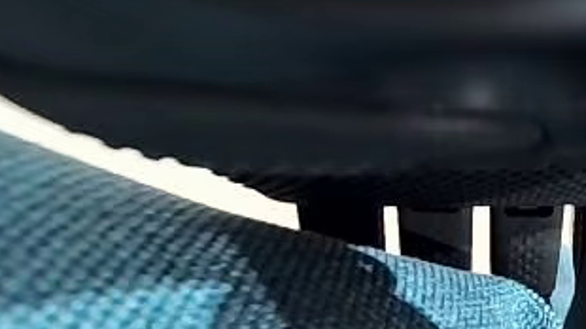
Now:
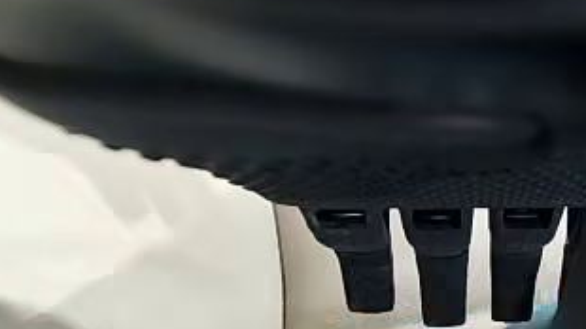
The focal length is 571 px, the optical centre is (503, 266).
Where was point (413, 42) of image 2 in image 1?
on the gripper
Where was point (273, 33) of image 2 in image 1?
on the gripper
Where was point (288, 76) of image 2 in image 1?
on the gripper
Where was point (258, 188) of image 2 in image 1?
on the gripper
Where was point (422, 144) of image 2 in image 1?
on the gripper
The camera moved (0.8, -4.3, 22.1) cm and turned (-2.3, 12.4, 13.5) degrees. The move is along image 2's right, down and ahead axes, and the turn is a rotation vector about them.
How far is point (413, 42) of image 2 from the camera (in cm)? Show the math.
Same point in image 1: it moves with the camera, so can't triangulate
Depth ≈ 5.0 cm
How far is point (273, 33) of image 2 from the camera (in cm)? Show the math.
Same point in image 1: it moves with the camera, so can't triangulate
Depth ≈ 5.0 cm
